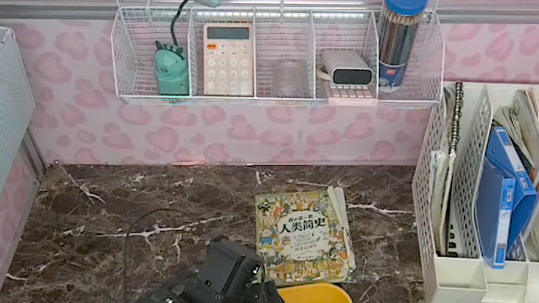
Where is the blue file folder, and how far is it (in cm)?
(507, 195), 88.2 cm
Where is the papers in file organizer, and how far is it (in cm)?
(526, 124), 93.9 cm
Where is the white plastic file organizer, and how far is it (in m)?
(518, 184), 0.879 m
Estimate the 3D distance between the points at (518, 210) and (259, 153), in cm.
57.0
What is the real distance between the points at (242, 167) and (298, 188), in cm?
14.5
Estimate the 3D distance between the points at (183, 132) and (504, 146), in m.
0.65
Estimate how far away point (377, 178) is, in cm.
121.2
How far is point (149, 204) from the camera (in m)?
1.17
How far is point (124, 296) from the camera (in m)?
1.02
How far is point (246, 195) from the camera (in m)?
1.19
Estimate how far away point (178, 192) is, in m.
1.19
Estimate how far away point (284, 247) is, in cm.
108.8
